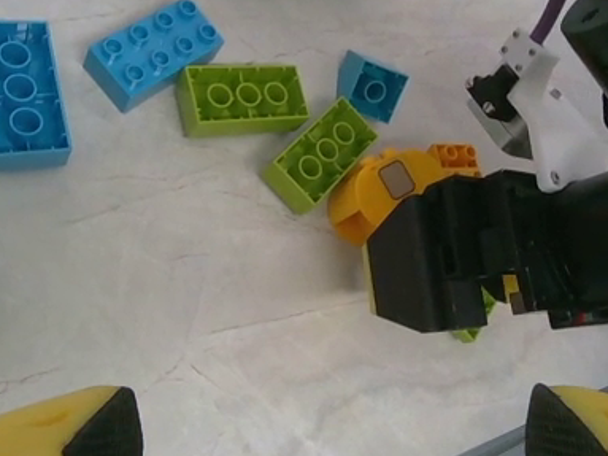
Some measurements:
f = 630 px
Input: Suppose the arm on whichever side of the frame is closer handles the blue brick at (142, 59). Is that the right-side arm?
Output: No
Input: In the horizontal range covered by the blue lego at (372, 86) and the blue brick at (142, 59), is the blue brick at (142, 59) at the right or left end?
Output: Left
